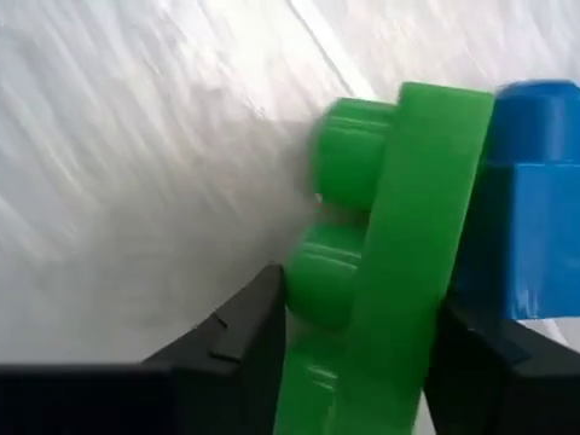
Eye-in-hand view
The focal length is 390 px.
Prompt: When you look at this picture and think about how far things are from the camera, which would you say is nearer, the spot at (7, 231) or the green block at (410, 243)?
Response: green block at (410, 243)

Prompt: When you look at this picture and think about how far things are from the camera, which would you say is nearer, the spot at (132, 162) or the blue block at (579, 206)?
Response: blue block at (579, 206)

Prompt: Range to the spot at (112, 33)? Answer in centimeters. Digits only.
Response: 10.5

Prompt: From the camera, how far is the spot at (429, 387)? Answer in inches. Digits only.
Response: 3.6

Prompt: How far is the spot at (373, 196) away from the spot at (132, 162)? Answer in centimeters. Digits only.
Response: 6.6

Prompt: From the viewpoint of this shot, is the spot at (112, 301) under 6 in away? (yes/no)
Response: Yes.

